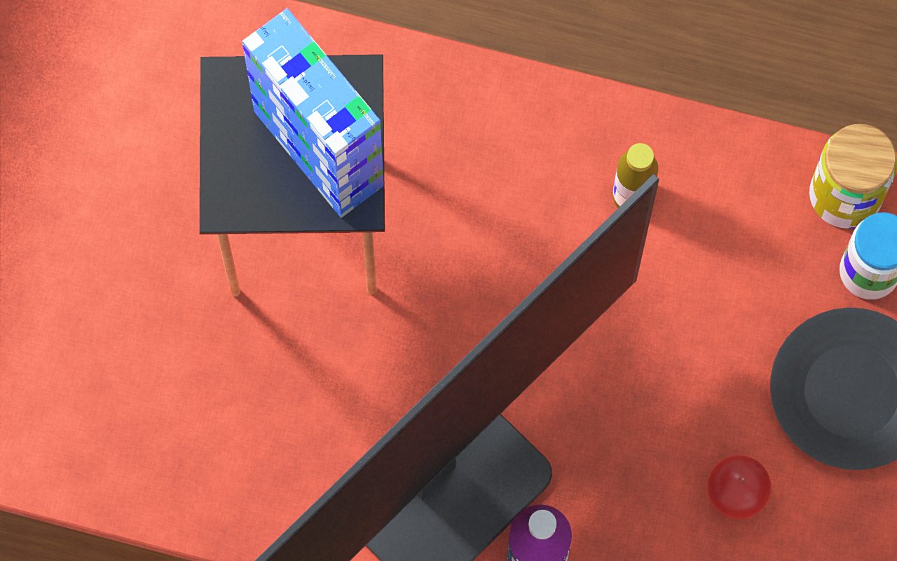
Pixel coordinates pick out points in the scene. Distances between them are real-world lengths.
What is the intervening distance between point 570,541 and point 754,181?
54.0 centimetres

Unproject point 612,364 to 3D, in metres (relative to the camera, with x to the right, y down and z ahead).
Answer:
(0.192, 0.098, 3.665)

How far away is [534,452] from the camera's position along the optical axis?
11.895ft

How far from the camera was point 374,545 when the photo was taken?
359.5cm

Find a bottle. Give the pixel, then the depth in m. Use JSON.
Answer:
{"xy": [539, 535], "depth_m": 3.391}

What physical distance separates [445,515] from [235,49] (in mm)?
626

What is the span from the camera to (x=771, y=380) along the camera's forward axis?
3.641m

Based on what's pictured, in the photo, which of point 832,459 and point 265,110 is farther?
point 832,459

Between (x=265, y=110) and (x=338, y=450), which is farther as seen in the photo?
(x=338, y=450)

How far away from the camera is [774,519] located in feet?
11.861

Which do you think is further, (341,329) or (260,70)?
(341,329)

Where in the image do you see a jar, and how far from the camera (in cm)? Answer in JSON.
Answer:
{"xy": [853, 175], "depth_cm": 357.8}

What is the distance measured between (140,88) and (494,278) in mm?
486

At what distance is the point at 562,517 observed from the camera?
3454 millimetres

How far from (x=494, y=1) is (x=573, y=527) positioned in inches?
50.14

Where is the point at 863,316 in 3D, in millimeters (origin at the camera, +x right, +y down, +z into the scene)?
(485, 42, 3665)

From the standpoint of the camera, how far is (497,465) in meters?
3.621

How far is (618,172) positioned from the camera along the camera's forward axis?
3618 mm

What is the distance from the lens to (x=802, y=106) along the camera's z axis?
4628 mm
